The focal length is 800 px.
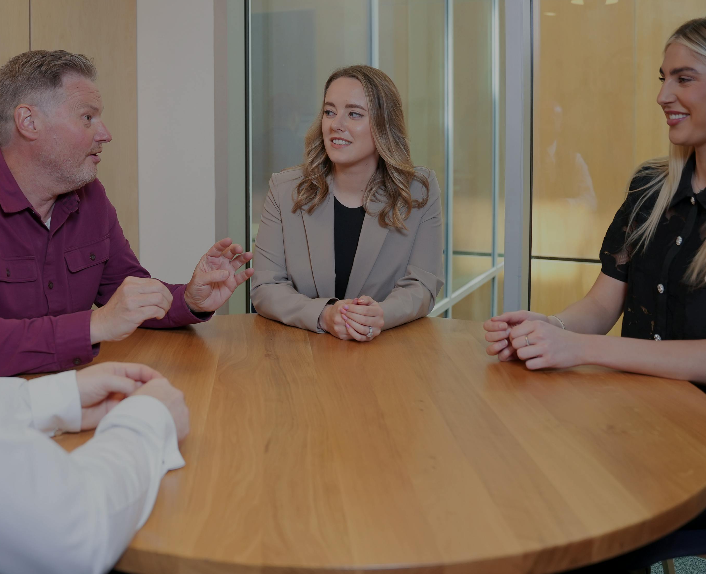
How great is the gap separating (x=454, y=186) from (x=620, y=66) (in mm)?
1812

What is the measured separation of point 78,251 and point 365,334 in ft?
2.73

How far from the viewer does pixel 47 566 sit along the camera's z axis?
0.88 meters

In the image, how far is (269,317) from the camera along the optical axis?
2317 mm

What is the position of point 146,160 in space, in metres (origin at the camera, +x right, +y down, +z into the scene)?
(-0.95, -0.58, 3.62)

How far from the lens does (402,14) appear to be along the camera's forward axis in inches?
163

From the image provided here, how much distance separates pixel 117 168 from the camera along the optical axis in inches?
136

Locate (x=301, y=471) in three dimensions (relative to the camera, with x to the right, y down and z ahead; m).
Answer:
(-0.08, 0.27, 1.17)

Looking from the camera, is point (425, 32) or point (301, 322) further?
point (425, 32)

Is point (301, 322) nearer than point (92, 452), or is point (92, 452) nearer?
point (92, 452)

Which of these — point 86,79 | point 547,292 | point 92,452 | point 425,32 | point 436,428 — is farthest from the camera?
point 425,32

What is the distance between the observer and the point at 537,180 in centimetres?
326

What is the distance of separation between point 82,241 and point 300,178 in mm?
738

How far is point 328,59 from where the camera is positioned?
3.85 meters

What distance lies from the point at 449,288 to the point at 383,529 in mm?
3809

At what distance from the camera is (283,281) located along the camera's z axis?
2463 millimetres

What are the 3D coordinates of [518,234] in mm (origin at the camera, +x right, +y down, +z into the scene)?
(681, -216, 3281)

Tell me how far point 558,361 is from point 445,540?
83 cm

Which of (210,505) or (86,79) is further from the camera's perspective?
(86,79)

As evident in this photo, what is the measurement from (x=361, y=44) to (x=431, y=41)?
2.10 ft

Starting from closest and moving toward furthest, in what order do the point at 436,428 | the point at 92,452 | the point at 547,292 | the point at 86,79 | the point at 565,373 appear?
1. the point at 92,452
2. the point at 436,428
3. the point at 565,373
4. the point at 86,79
5. the point at 547,292

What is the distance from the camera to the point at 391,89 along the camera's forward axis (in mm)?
2621

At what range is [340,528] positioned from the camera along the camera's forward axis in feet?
3.26
